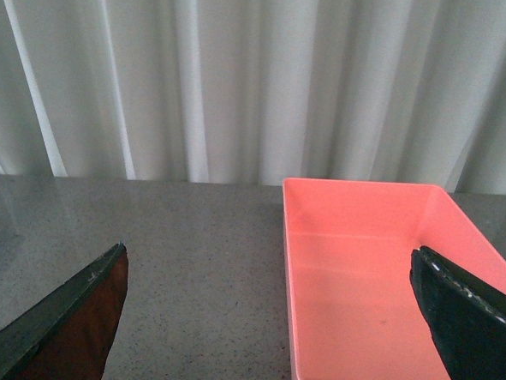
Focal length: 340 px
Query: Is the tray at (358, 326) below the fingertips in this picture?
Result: Yes.
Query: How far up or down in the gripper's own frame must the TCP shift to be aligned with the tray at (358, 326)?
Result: The TCP, moving up or down in the gripper frame to center on the tray at (358, 326), needs to go 11.6 inches down.
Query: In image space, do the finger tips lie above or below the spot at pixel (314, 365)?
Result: The finger tips appear above the spot at pixel (314, 365) in the shot.
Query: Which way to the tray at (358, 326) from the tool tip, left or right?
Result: To center on the tray at (358, 326), the arm must translate right.
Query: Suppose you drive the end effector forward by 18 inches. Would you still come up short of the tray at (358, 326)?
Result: No
